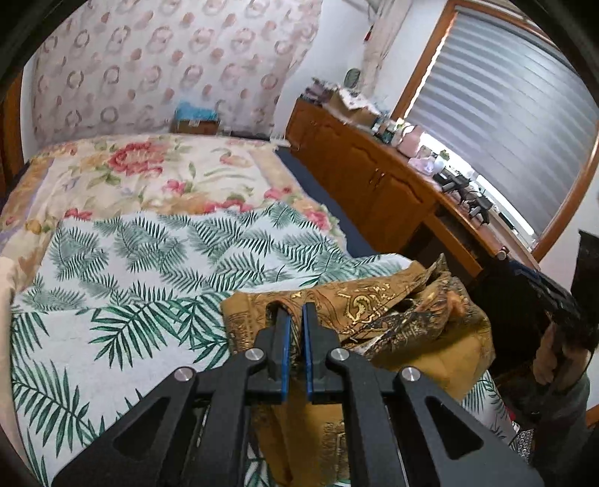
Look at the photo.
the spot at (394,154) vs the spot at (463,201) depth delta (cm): 18.6
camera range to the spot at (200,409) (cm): 5.8
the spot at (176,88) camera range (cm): 119.4
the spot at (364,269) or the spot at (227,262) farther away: spot at (227,262)
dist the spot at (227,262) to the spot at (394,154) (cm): 120.7
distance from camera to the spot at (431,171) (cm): 117.3
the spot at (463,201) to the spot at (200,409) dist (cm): 142.6
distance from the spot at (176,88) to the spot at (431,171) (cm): 182.3
